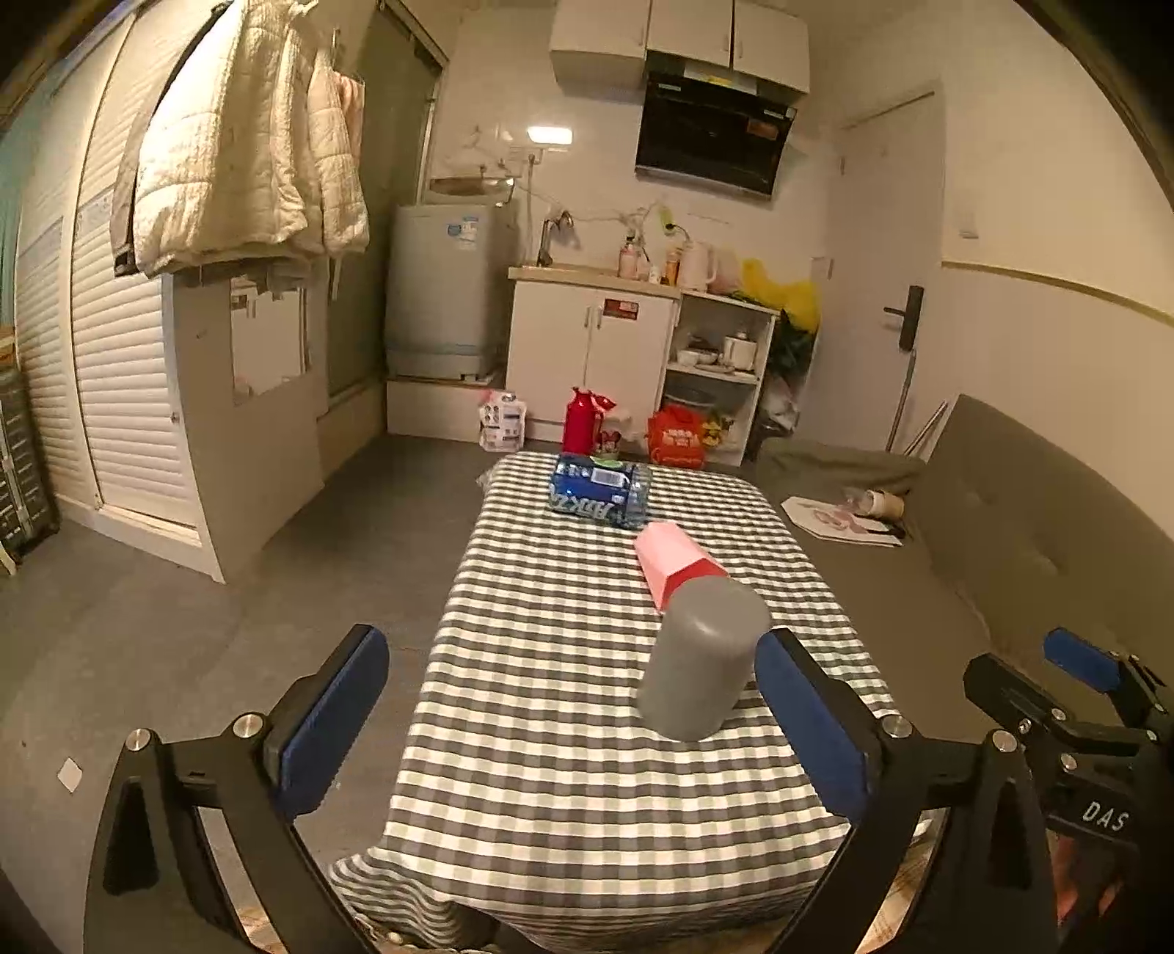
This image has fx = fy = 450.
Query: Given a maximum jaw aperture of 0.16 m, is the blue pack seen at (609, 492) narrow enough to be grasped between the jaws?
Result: yes
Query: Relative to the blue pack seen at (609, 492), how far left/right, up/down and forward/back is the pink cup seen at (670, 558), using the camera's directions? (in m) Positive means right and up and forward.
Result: (0.043, -0.059, -0.114)
